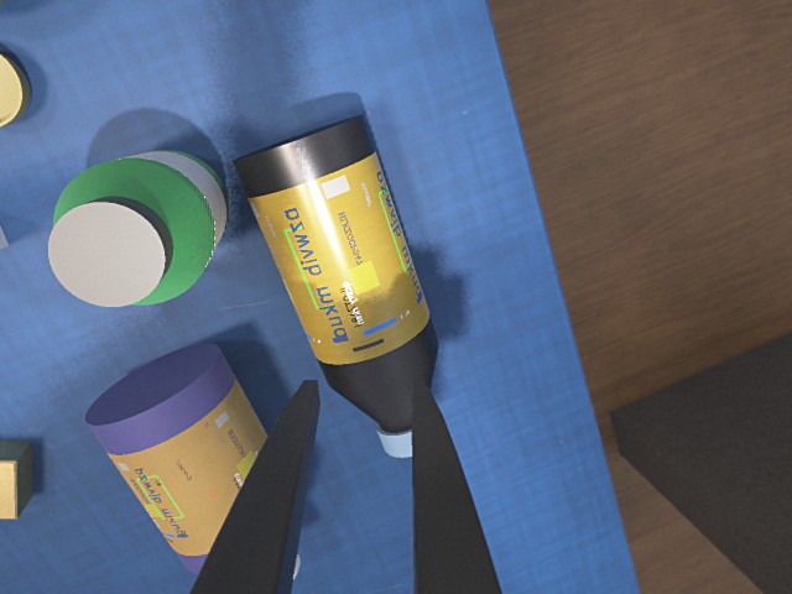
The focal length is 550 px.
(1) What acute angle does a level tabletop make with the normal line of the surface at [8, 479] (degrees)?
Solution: roughly 88°
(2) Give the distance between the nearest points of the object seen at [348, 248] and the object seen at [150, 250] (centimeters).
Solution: roughly 1 centimetre
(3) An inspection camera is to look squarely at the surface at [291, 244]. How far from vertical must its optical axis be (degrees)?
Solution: roughly 40°
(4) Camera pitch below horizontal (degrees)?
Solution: roughly 69°
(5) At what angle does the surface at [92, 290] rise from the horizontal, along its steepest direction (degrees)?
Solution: roughly 0°
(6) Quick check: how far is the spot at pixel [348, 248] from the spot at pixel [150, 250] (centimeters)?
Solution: roughly 8 centimetres
